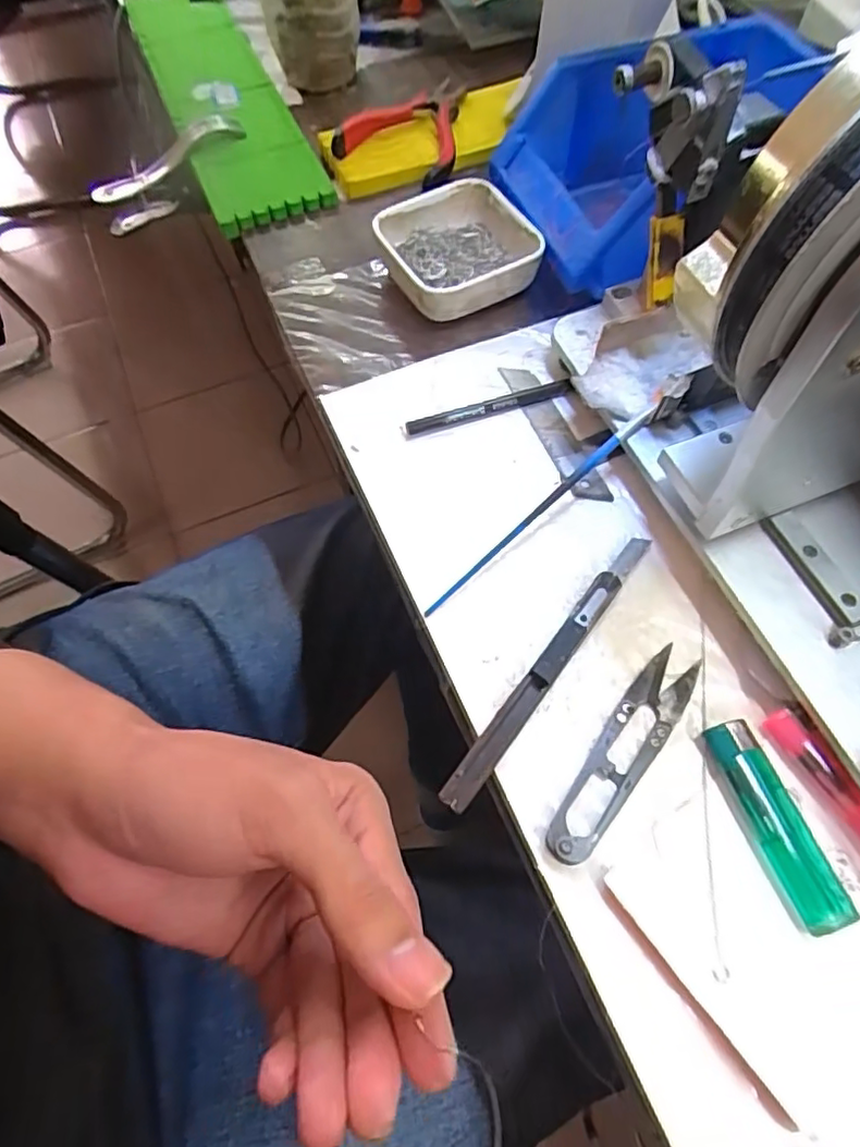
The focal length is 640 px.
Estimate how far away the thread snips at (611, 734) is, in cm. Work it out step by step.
Edges: (698, 661), (564, 865)
Physical size parallel to the image plane ~ 10.0 cm
Apparent size = sqrt((698 - 564)**2 + (865 - 661)**2) = 244 px
Distance = focal length * physical size / apparent size = 640 * 10.0 / 244 = 26.2 cm
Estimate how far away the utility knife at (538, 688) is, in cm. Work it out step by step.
Edges: (637, 538), (448, 808)
Physical size parallel to the image plane ~ 14.5 cm
Apparent size = sqrt((637 - 448)**2 + (808 - 538)**2) = 330 px
Distance = focal length * physical size / apparent size = 640 * 14.5 / 330 = 28.1 cm
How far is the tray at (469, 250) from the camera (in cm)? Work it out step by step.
Edges: (390, 276), (529, 221)
Physical size parallel to the image plane ~ 9.0 cm
Apparent size = sqrt((529 - 390)**2 + (276 - 221)**2) = 149 px
Distance = focal length * physical size / apparent size = 640 * 9.0 / 149 = 38.7 cm
